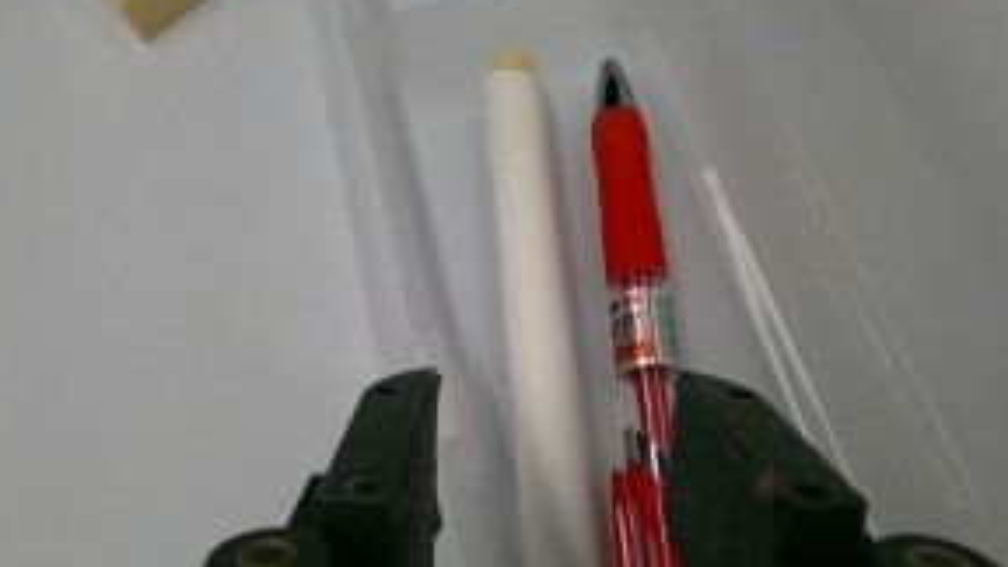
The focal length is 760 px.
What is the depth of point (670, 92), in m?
0.167
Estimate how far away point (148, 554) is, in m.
0.143
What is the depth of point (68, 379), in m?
0.159
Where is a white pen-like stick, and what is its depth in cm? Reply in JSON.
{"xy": [558, 502], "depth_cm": 12.4}
